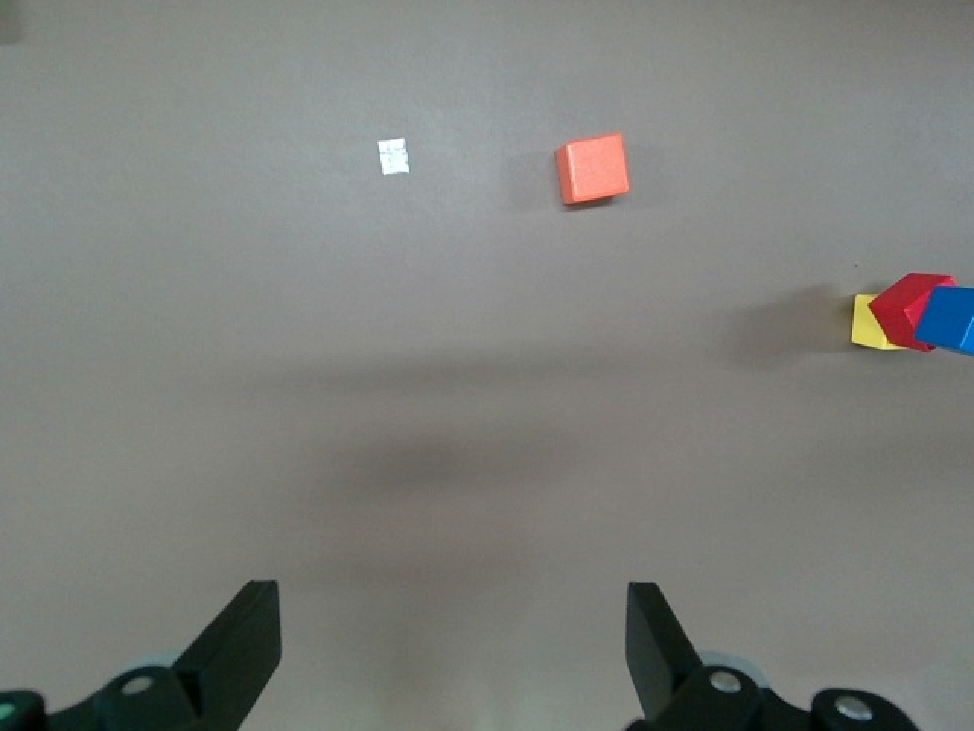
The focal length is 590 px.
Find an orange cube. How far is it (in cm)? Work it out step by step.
Location: (594, 171)
Opposite edges: (587, 139), (598, 198)
Apparent span = √((598 − 587)² + (198 − 139)²) = 60 px
Real span ≈ 4.9 cm
Distance = focal length × real span ÷ apparent span = 590 × 4.9 ÷ 60 = 48.2 cm
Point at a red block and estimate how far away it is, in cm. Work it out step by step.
Location: (898, 308)
Opposite edges: (895, 342), (919, 273)
Apparent span = √((919 − 895)² + (342 − 273)²) = 73 px
Real span ≈ 6.5 cm
Distance = focal length × real span ÷ apparent span = 590 × 6.5 ÷ 73 = 52.5 cm
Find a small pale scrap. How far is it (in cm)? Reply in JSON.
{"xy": [393, 153], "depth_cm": 53.3}
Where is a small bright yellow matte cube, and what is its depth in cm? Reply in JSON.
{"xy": [868, 334], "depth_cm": 58.4}
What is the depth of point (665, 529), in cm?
63.6
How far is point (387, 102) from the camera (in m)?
0.523
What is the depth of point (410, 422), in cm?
58.8
